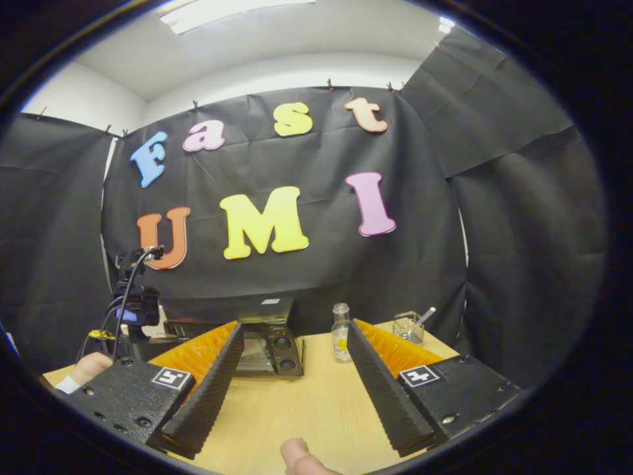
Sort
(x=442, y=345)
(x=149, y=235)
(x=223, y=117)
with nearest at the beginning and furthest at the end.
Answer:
1. (x=442, y=345)
2. (x=149, y=235)
3. (x=223, y=117)

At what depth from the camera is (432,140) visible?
0.90 m

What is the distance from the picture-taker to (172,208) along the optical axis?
0.81m

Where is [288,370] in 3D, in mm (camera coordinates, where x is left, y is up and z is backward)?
(56, -359, -412)

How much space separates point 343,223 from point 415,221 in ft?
1.07

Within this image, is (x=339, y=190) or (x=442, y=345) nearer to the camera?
(x=442, y=345)

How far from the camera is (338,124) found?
35.92 inches

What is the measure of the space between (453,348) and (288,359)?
963 millimetres

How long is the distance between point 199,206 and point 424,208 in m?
1.01

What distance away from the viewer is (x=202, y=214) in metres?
0.83

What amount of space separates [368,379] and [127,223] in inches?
44.25

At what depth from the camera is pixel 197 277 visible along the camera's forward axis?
0.79 metres

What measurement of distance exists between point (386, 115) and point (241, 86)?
930mm

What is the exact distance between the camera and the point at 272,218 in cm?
84.7

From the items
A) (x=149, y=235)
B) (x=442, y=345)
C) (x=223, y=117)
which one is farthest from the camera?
(x=223, y=117)

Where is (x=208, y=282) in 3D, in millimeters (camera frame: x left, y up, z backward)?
(450, -214, -797)

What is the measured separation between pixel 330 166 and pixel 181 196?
27.50 inches

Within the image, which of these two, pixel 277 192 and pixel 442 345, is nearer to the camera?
pixel 442 345

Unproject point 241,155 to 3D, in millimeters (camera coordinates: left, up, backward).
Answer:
(334, 434, -872)

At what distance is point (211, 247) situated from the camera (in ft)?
2.68

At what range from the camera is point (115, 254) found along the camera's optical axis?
66.3 cm

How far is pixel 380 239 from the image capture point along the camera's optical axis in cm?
85.8

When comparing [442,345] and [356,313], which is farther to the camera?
[356,313]
